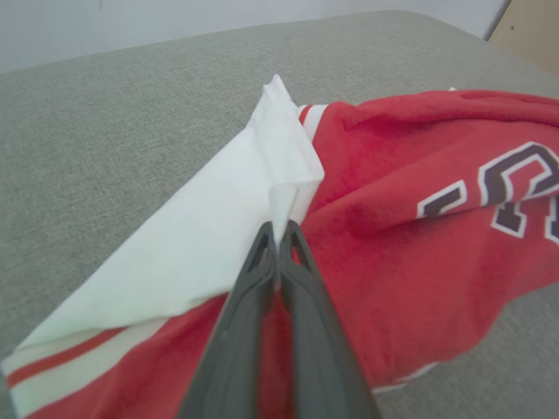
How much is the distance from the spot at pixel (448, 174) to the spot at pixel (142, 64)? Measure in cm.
22.5 centimeters
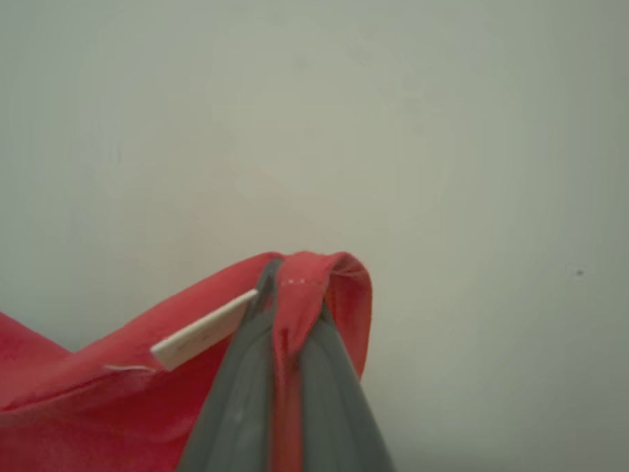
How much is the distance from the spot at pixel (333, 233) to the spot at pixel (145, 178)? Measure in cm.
28.2 centimeters
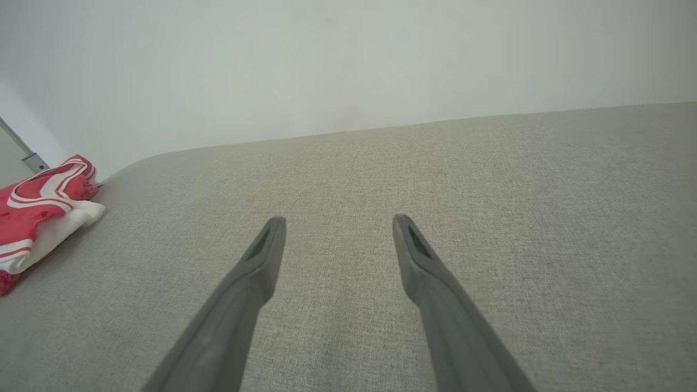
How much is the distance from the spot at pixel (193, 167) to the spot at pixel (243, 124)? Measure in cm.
27.5 centimeters
